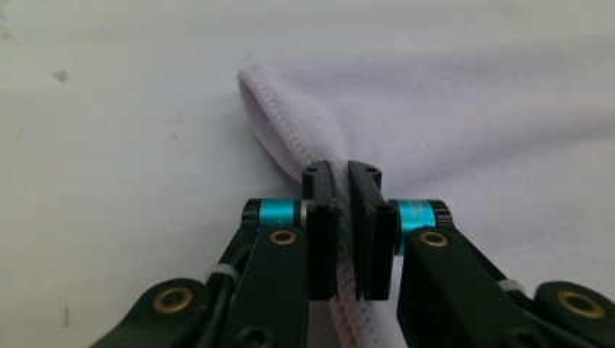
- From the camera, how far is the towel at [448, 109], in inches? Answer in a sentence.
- The distance from the camera to the towel at [448, 109] is 6.8 inches.
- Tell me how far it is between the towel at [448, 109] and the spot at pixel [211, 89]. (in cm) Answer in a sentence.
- As the crow flies, the towel at [448, 109] to the spot at pixel [211, 89] is 12.7 centimeters.
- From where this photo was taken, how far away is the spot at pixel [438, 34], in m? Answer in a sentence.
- The spot at pixel [438, 34] sits 0.219 meters from the camera.
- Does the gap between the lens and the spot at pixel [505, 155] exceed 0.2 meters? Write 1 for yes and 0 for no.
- 0
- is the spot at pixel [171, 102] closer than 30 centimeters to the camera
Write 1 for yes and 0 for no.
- 1
